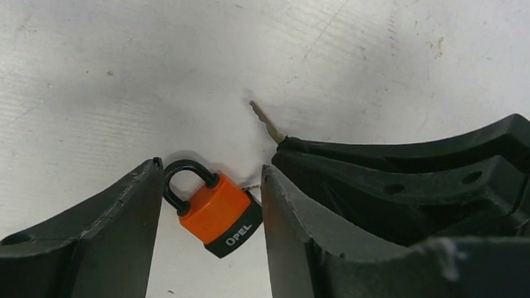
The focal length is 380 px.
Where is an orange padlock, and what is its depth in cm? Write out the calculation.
Pixel: (221, 215)
Edges: (169, 165), (246, 238)
Span in pixels = √((246 − 169)² + (238 − 165)²) = 106 px
Actual span ≈ 7.0 cm
Distance from the camera = focal length × actual span ÷ span in pixels = 380 × 7.0 ÷ 106 = 25.1 cm
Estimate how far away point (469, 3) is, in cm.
27.6
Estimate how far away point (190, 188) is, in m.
0.25
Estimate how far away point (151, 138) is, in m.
0.23
